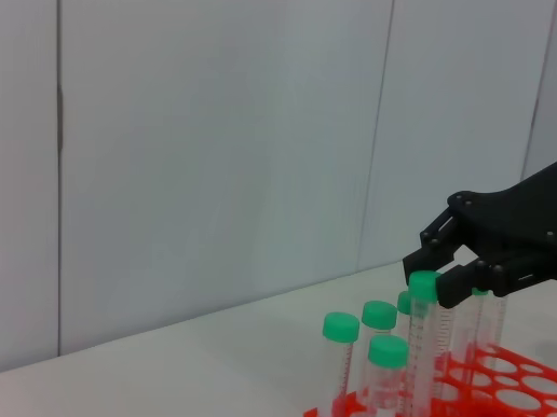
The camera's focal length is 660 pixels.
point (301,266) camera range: 0.754 m
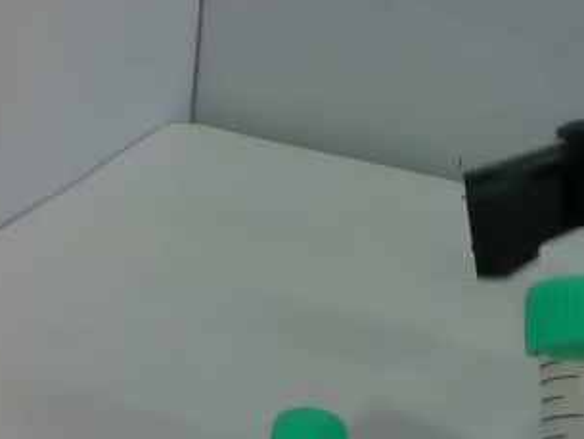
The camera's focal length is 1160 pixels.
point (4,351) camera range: 0.552 m
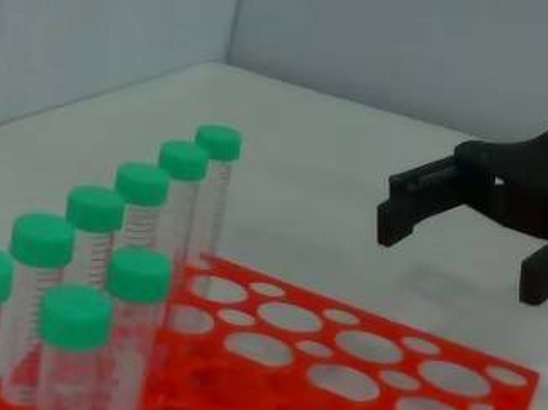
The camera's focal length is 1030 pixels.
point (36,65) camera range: 0.772 m
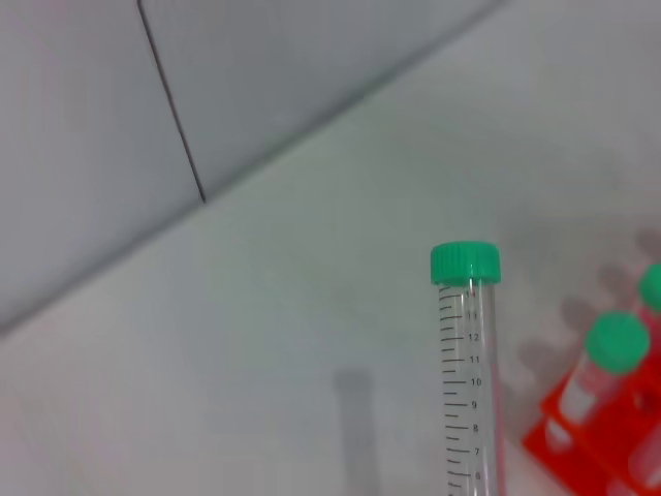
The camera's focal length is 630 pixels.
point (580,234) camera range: 0.406 m
